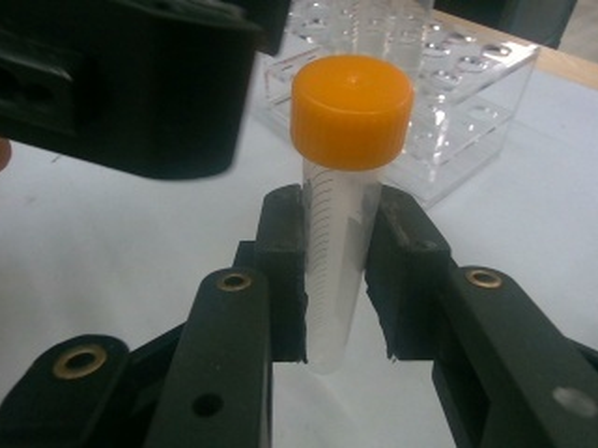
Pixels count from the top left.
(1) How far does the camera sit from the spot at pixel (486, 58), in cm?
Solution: 21.4 centimeters.
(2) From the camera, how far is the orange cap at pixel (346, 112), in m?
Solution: Approximately 0.057 meters.
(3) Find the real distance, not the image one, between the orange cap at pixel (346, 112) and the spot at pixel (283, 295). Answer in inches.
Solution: Approximately 1.4 inches.
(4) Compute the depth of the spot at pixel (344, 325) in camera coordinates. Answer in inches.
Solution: I'd estimate 4.4 inches.
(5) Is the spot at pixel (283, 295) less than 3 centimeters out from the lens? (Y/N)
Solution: N
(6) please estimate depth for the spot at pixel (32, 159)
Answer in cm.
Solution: Roughly 27.8 centimeters.
